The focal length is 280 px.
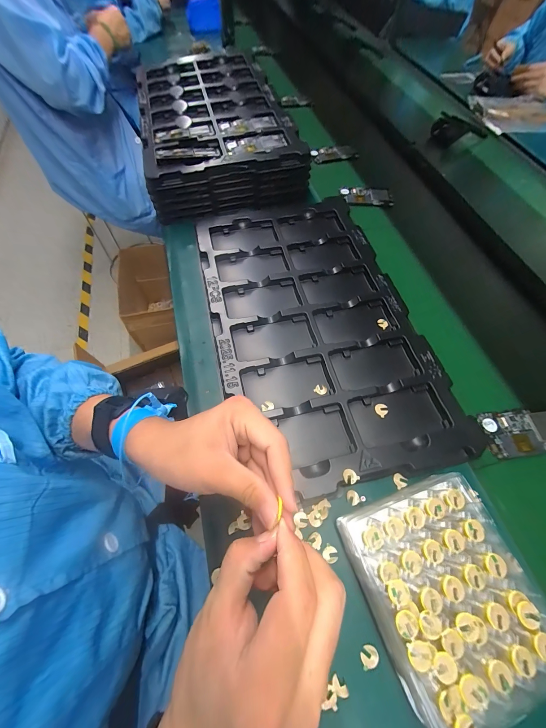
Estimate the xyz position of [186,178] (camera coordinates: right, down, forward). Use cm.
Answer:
(-16.9, -36.3, 54.1)

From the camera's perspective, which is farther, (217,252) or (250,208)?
(250,208)

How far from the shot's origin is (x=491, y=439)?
404 millimetres

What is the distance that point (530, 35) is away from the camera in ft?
3.33

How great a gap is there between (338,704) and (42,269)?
179.4 cm

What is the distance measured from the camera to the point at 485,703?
0.23 m

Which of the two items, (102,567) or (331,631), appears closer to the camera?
(331,631)

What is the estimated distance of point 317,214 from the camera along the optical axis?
60.8 centimetres

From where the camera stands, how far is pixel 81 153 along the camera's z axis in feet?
2.75

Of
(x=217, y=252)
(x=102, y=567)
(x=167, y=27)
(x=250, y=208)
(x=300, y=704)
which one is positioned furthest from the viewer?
(x=167, y=27)

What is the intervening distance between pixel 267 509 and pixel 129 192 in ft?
3.64

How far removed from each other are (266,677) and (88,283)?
163.2cm

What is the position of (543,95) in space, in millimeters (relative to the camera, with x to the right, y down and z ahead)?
(927, -920, 949)

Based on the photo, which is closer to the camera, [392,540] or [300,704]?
[300,704]

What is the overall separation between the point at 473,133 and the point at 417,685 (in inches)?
48.39

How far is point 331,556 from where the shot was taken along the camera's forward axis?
32.9cm

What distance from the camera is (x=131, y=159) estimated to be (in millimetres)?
890

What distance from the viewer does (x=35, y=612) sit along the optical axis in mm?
193

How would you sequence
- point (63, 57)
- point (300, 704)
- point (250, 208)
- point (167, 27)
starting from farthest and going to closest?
point (167, 27) > point (63, 57) > point (250, 208) > point (300, 704)

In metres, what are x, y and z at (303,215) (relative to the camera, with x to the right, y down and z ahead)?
(0.067, -0.323, 0.600)

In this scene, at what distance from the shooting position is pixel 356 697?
275 millimetres

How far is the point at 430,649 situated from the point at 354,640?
8.4cm

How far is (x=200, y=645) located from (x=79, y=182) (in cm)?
119.8
